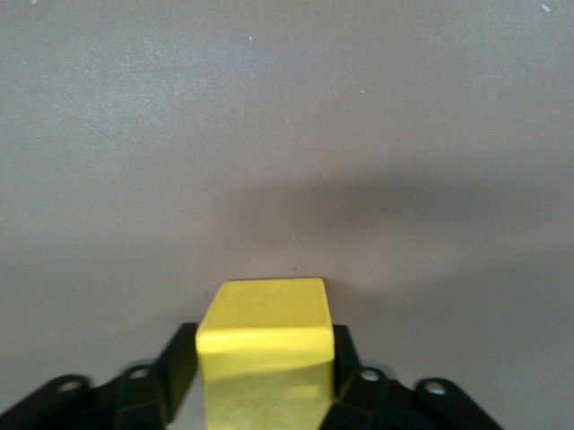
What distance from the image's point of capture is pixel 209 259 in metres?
0.167

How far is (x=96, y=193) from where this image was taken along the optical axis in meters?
0.162

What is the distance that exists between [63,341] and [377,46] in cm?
20.9

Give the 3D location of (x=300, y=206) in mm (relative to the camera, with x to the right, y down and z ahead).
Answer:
(5, -5, 160)

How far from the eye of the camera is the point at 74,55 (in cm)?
14.9

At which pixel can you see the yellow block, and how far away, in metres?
[265,345], 0.120 metres

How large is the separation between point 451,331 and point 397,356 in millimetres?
29

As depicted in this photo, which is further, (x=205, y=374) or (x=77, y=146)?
(x=77, y=146)

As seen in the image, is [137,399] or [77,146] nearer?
[137,399]

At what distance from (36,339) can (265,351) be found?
0.137 m

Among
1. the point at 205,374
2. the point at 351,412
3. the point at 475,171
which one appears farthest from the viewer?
the point at 475,171

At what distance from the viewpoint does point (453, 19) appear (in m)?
0.143

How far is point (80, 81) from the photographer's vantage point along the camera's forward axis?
0.152m

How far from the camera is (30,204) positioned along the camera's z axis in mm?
163

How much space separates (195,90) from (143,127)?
0.095 ft

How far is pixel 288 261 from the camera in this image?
0.544 ft

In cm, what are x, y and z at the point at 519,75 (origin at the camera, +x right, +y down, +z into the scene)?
(9.9, -6.0, 14.7)

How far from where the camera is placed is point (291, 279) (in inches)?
6.50
